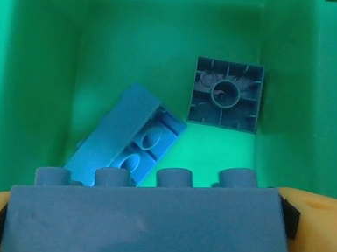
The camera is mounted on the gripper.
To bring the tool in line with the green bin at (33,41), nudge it left.
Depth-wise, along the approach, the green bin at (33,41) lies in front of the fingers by 2.3 inches.
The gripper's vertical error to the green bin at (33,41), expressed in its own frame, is 1.1 inches up.
